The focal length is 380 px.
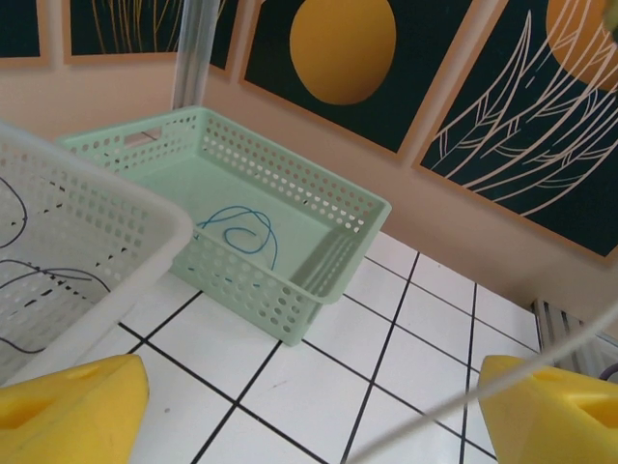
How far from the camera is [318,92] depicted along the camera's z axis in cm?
64.8

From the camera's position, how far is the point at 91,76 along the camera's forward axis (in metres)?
0.550

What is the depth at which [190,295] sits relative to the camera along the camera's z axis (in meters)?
0.398

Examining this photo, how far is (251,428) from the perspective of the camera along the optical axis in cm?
31.0

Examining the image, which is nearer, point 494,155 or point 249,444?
point 249,444

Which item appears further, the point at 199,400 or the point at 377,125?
the point at 377,125

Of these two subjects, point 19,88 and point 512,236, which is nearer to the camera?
point 19,88

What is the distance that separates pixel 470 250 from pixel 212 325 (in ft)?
1.519

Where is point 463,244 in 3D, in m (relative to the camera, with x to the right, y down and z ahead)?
(0.265, 0.017, 0.648)

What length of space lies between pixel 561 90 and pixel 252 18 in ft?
1.596

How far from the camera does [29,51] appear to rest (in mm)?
459

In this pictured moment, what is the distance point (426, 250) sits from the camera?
0.679 metres

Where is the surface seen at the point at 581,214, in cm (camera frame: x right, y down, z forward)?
(40.6, -3.0, 55.8)

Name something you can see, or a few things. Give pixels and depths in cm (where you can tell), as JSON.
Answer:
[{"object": "pale strand", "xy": [428, 418]}, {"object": "pale green basket", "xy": [290, 290], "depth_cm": 35.3}]

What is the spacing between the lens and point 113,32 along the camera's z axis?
547 mm

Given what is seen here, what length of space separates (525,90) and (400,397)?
0.445m

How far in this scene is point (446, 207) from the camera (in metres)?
0.636

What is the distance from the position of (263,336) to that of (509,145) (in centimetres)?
45.3
